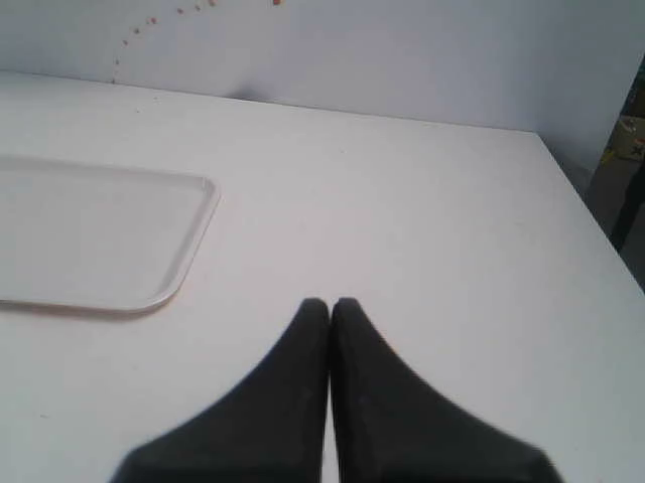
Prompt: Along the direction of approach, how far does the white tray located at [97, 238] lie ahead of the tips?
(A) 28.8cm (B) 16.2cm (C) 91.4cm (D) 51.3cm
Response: (A) 28.8cm

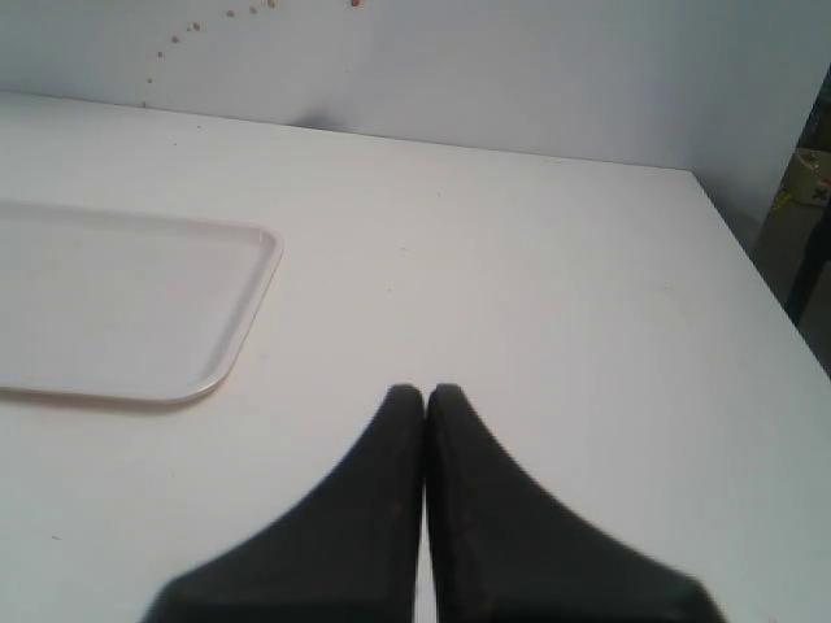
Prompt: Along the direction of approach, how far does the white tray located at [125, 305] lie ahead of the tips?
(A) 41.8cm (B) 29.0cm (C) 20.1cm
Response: (B) 29.0cm

